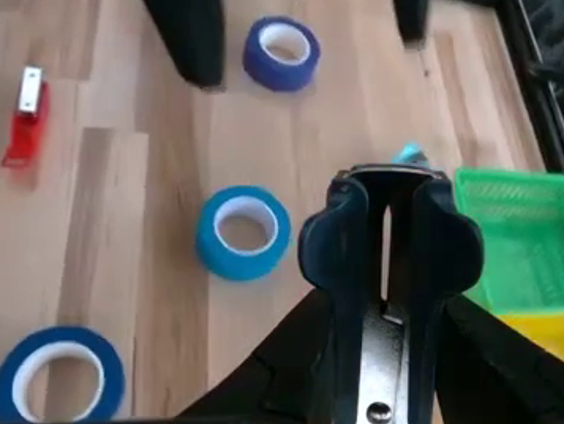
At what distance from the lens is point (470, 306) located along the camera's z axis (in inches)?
3.61

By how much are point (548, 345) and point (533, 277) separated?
0.059m

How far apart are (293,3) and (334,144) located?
161 millimetres

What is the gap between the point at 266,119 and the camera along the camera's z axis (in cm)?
42.3

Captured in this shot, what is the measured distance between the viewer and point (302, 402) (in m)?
0.062

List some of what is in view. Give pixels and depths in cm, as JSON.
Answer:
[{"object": "silvery stapler remover", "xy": [379, 371], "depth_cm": 10.0}, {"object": "green basket", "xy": [553, 244], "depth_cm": 43.1}]

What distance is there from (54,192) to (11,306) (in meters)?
0.078

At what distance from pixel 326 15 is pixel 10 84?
28.1 cm

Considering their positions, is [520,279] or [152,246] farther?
[520,279]

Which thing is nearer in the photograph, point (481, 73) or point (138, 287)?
point (138, 287)

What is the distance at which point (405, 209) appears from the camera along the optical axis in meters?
0.096

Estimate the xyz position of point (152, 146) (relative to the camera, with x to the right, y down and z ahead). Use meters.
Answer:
(-0.093, -0.048, 0.387)

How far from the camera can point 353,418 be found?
0.103 meters

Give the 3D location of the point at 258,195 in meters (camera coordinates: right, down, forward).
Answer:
(-0.015, -0.011, 0.358)

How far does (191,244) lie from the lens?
36.0 cm

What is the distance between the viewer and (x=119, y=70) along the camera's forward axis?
0.411 meters

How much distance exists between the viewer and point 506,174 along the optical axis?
382 mm

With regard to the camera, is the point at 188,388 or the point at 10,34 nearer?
the point at 188,388
